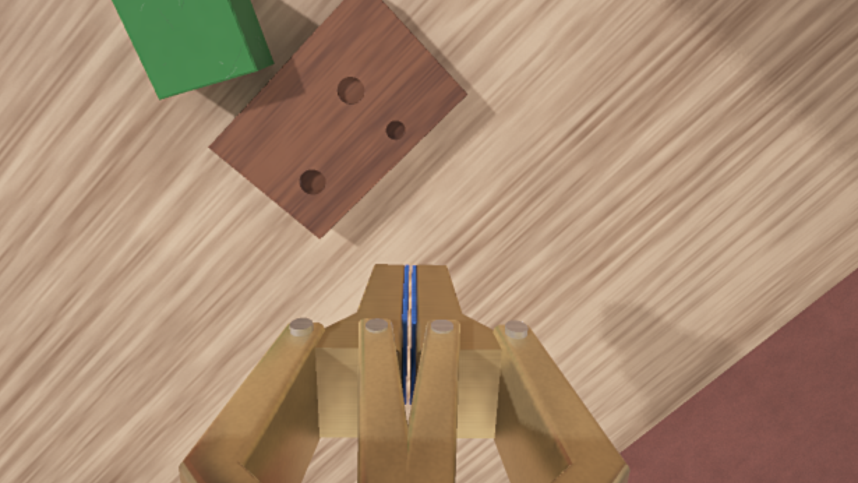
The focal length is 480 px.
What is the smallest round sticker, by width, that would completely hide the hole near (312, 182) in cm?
1.3
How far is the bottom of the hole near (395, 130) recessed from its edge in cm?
0.5
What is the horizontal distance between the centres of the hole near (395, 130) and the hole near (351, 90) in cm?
2.9
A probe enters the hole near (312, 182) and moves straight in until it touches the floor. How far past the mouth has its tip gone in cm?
0.7
